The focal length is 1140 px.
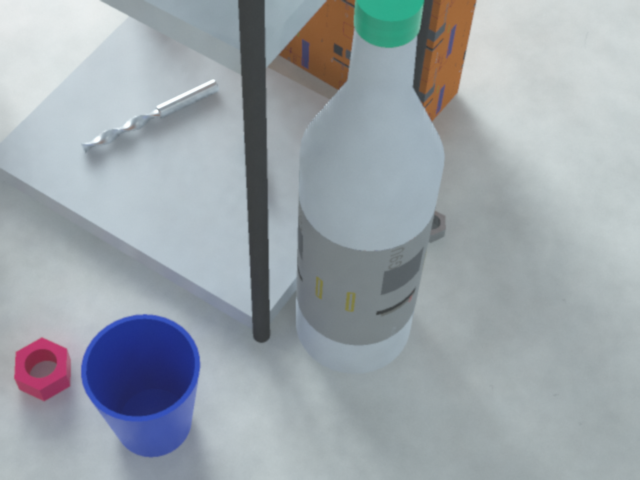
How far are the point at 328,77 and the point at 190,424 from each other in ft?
0.969

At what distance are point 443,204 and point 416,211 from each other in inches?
8.71

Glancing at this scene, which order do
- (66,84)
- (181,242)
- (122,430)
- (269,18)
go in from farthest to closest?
(66,84) → (181,242) → (122,430) → (269,18)

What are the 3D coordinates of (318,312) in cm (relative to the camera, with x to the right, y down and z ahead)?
(-0.1, 4.3, 68.3)

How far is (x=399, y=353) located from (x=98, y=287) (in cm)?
20.5

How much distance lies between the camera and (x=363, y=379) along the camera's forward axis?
2.400ft

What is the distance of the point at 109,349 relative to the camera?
0.669 metres

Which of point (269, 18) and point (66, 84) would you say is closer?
point (269, 18)

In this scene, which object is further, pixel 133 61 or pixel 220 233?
pixel 133 61

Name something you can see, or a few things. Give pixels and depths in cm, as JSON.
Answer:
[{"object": "cup", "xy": [143, 381], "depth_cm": 71.1}, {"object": "bottle", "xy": [367, 199], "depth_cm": 57.2}]

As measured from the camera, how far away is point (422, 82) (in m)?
0.788

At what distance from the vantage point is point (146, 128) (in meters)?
0.813

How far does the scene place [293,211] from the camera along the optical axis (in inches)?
30.65

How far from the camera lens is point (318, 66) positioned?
2.798ft

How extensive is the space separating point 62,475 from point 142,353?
89 mm

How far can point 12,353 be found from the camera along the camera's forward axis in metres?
0.734

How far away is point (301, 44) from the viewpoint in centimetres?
84.7

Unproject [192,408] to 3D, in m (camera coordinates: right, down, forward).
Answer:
(-0.075, 0.099, 0.672)
